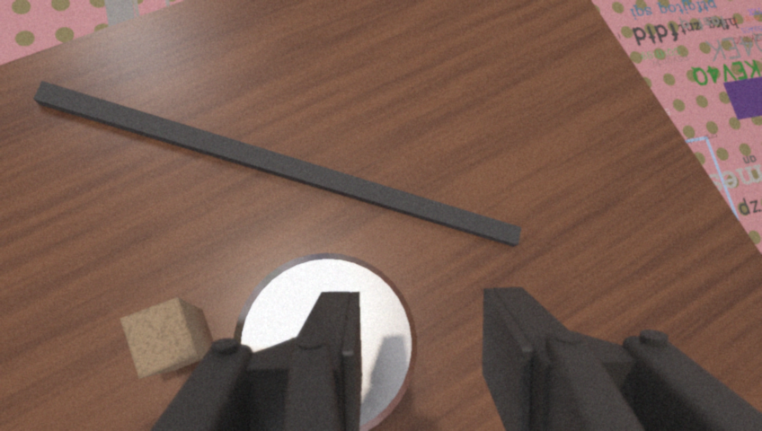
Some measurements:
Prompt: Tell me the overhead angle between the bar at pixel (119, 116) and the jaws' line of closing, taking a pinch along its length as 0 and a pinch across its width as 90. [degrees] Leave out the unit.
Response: 15

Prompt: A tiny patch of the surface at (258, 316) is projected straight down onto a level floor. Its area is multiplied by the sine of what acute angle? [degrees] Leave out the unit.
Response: 90

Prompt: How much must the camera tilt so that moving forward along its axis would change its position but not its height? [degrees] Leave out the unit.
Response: 72

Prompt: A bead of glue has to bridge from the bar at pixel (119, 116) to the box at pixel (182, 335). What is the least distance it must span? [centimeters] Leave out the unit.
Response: 7.9

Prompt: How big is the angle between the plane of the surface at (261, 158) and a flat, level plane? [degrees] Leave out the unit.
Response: 0

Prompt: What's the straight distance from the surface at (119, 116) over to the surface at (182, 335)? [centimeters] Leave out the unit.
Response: 13.9

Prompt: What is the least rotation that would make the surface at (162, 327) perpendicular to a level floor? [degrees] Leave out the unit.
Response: 90

